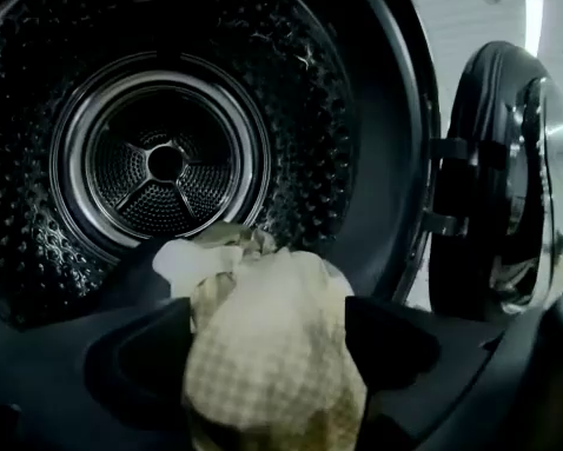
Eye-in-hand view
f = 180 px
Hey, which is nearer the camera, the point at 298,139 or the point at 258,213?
The point at 298,139.
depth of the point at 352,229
About 0.193m.
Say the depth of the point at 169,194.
About 0.420m.
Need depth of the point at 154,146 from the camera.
About 0.362m.
